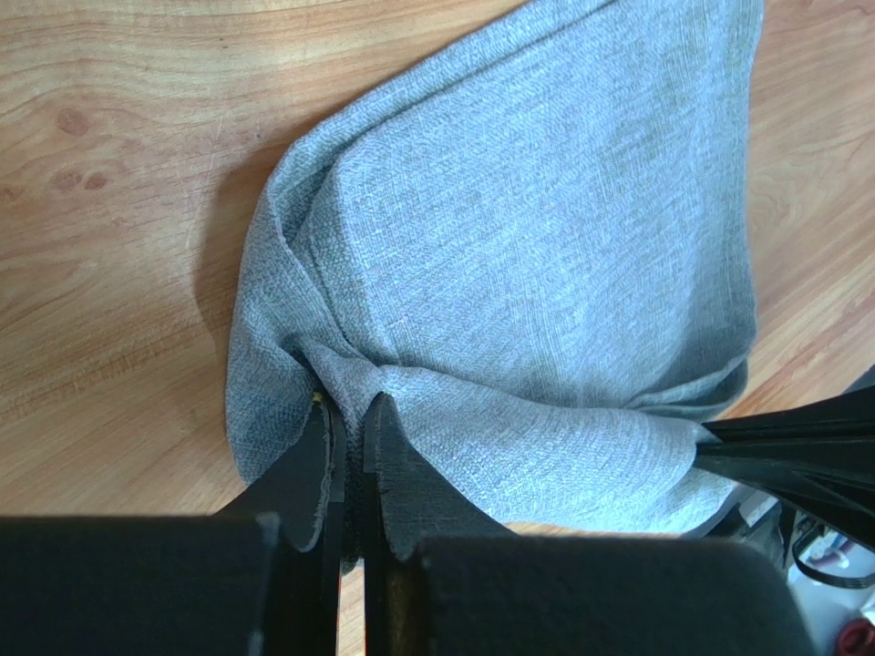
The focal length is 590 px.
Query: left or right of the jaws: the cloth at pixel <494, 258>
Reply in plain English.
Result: Relative to the end effector, the cloth at pixel <494, 258> falls on the right.
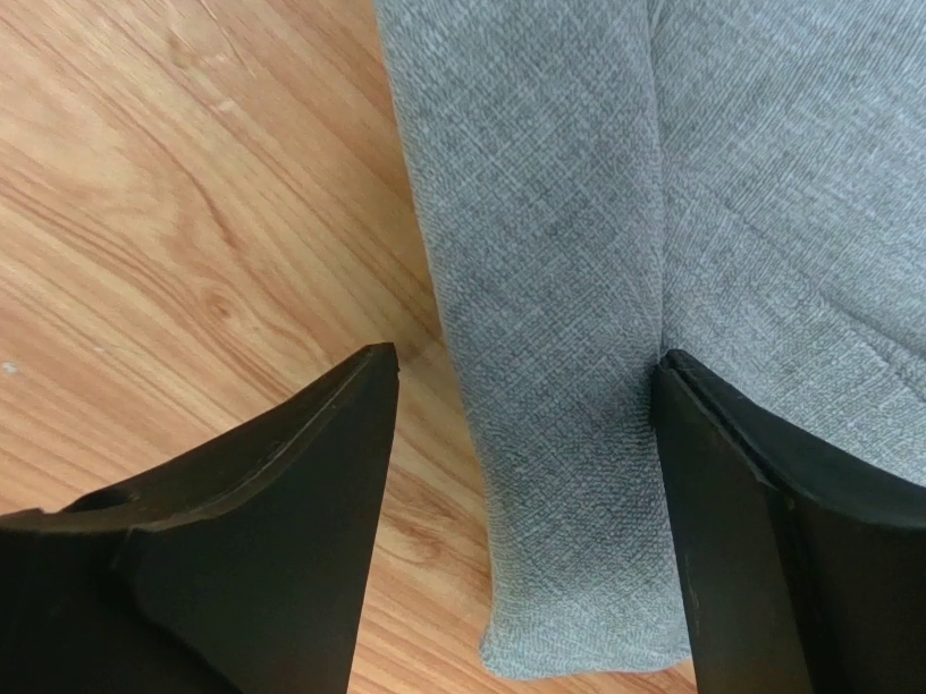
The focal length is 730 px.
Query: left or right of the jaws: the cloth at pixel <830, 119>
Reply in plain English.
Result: Relative to the end effector, the cloth at pixel <830, 119> falls on the right.
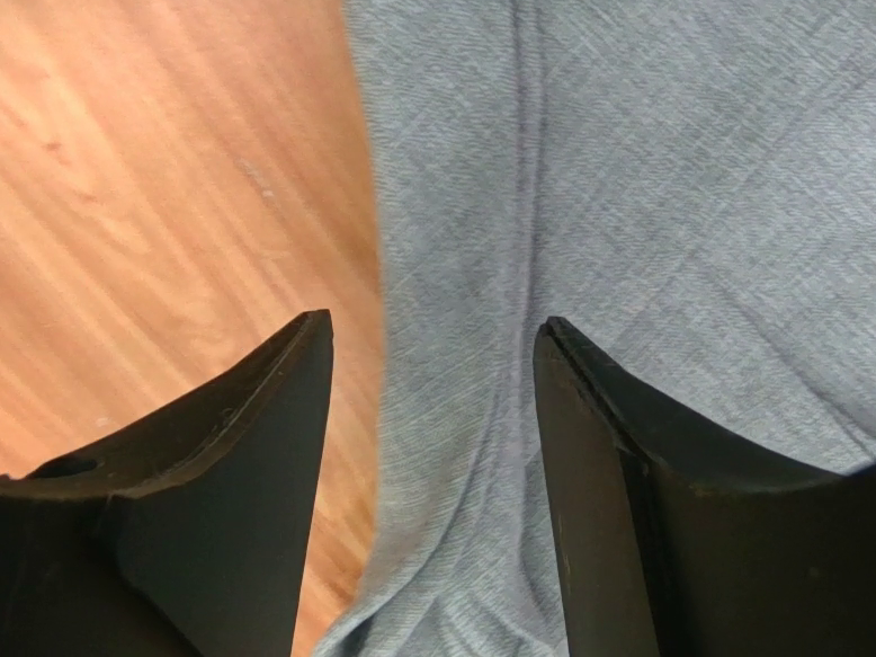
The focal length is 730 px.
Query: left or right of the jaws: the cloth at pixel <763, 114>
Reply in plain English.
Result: Relative to the end effector, the cloth at pixel <763, 114> falls on the right.
